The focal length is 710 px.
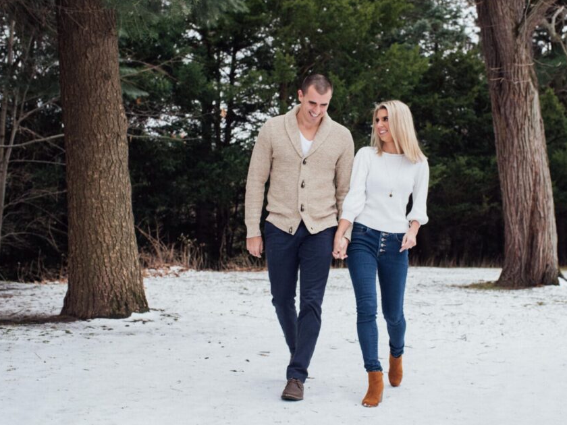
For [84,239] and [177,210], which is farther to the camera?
[177,210]

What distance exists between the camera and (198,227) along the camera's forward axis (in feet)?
63.1

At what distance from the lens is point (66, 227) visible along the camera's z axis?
1830 centimetres

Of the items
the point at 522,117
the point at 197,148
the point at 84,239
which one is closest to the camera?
the point at 84,239

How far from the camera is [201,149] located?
18853mm

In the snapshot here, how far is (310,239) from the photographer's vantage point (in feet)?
12.9

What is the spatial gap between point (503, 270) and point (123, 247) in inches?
238

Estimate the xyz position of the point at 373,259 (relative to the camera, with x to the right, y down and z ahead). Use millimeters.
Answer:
(501, 261, 3924)

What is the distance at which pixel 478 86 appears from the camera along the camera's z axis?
2034 cm

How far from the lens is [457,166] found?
19.8 meters

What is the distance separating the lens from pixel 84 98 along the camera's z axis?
6.37 m

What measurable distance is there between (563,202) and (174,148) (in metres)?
11.6

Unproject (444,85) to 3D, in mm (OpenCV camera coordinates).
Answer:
(4810, -3804, 20931)

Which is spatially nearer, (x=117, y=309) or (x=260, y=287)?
(x=117, y=309)

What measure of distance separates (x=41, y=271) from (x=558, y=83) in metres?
16.4

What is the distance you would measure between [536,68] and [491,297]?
1252 cm

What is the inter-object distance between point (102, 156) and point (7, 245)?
42.5ft

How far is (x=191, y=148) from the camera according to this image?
1869cm

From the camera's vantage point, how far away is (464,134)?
71.4 feet

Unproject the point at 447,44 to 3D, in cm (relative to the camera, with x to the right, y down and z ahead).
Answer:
(513, -526, 2185)

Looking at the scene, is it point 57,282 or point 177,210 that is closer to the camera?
point 57,282

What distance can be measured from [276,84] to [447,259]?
7.56 meters

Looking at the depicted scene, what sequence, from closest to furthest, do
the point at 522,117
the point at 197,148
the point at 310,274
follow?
the point at 310,274
the point at 522,117
the point at 197,148
